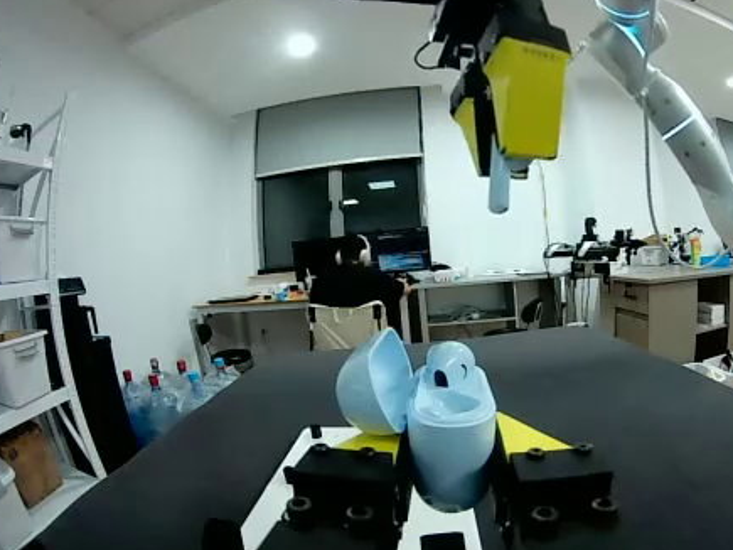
Depth difference? the point at 383,225 vs. the earbud at pixel 499,184. Measure in cm. Roughly is fine. Don't use digits.
Answer:
Two hundred eighty-two centimetres
Depth difference? the point at 312,54 vs. the point at 194,446. Measure in cm. Roughly is fine. Don't use digits.
Answer:
One hundred ninety-two centimetres
Depth difference? the point at 194,68 vs. the point at 528,459. Measure in cm. Roughly is fine. Don't use digits.
Answer:
Two hundred nine centimetres
Depth difference? the point at 489,262 vs. the point at 278,49. Measure in cm. Roughly is fine. Don't use digits.
Answer:
Forty-seven centimetres
Could you tell me how far apart the earbud at pixel 499,184 and the point at 278,49 really are (cm)? Roughly is fine. Don't use digits.
Answer:
Two hundred sixty-six centimetres
Give the 3D distance separating the point at 194,446 and the point at 489,262. Measure in cm. Roughly is fine. Don't use digits.
Answer:
Two hundred fifty-six centimetres
